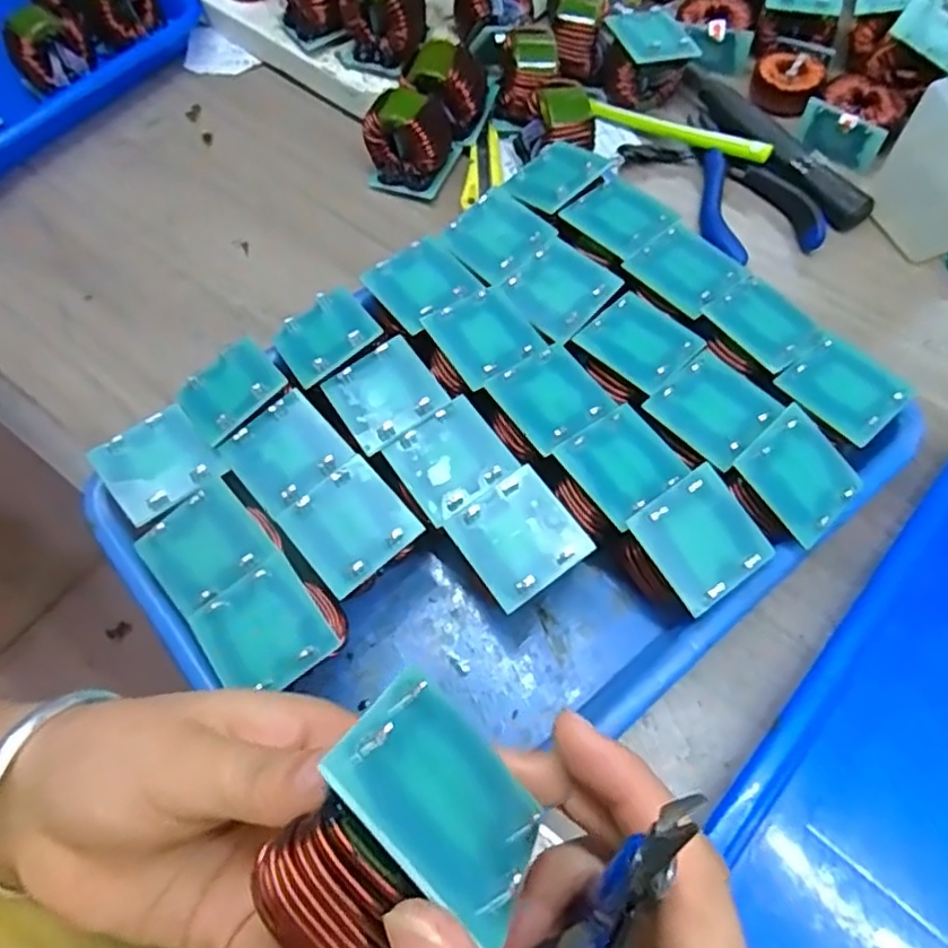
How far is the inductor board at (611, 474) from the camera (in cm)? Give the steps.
Opposite edges: (588, 425), (654, 499)
Physical size ~ 4.4 cm
Apparent size = sqrt((654 - 588)**2 + (499 - 425)**2) = 99 px
Focal length ~ 700 px
Depth = focal length * physical size / apparent size = 700 * 4.4 / 99 = 31.1 cm
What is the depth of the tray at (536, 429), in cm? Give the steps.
Opposite edges: (197, 684), (744, 269)
Physical size ~ 31.7 cm
Apparent size = sqrt((744 - 197)**2 + (684 - 269)**2) = 687 px
Depth = focal length * physical size / apparent size = 700 * 31.7 / 687 = 32.3 cm
